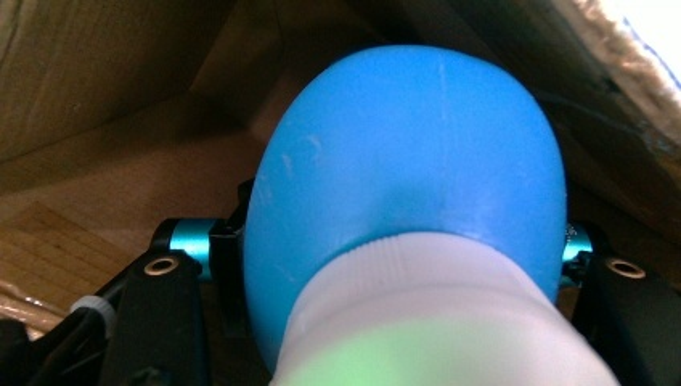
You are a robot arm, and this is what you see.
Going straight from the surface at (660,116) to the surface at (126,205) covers 0.119 metres.
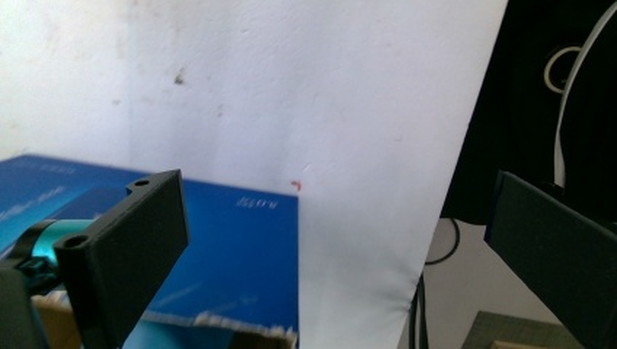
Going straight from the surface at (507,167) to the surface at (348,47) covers 0.290 metres.
